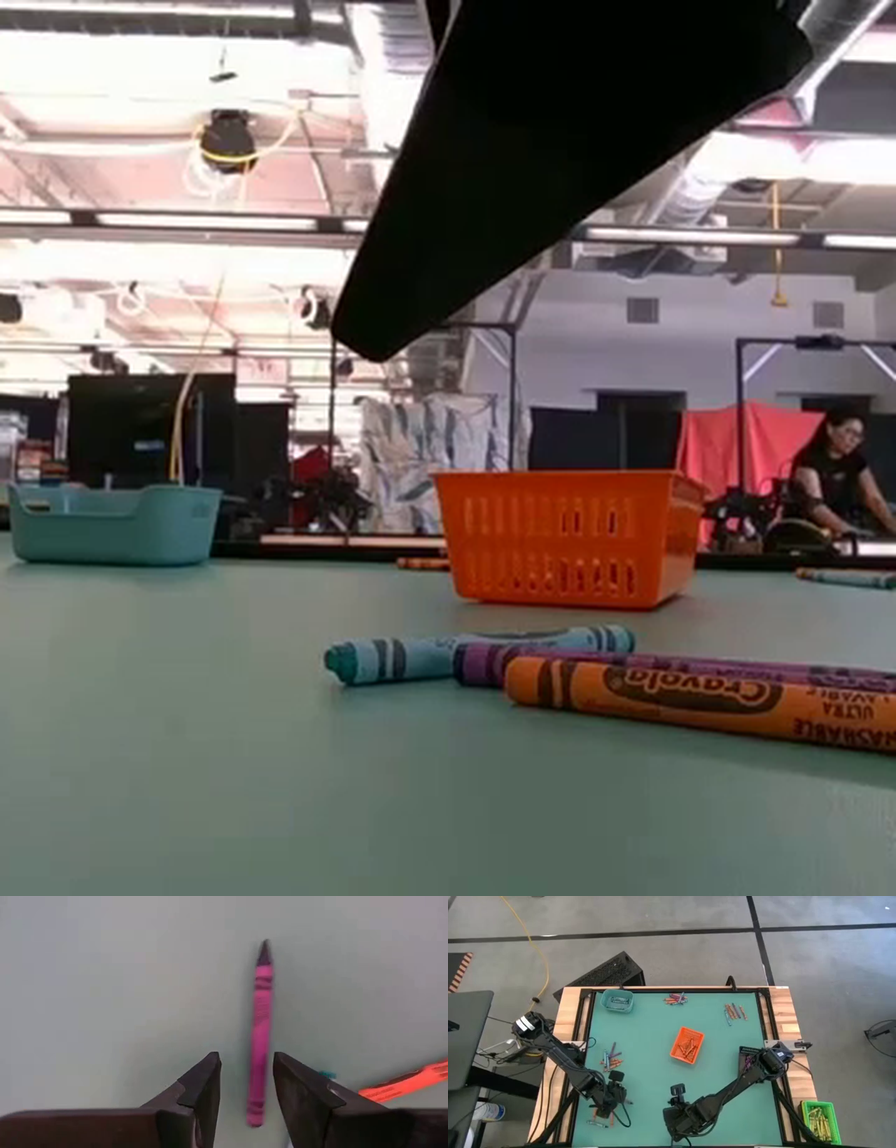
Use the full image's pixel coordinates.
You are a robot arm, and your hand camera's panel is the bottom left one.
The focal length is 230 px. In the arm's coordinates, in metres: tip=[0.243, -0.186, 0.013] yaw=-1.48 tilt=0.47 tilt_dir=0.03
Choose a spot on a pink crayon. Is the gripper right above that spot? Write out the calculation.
Pink crayon: pixel (259, 1036)
Going straight down, the gripper lands at: (245, 1062)
Gap right in the image ≈ 0.006 m
Gap up in the image ≈ 0.012 m
Image right, in the arm's axes = (cos(yaw), sin(yaw)) = (cos(-1.48), sin(-1.48)) = (0.091, -0.996)
Image up, in the arm's axes = (-sin(yaw), cos(yaw)) = (0.996, 0.091)
Move = gap right · image right + gap up · image up = 0.006 · (0.091, -0.996) + 0.012 · (0.996, 0.091) = (0.012, -0.005) m
Goal = tip + move = (0.243, -0.186) + (0.012, -0.005) = (0.255, -0.191) m
Distance to move = √(0.012² + (-0.005)²) = 0.013 m
Lined up (within 0.02 m)? 0.013 < 0.02, so yes
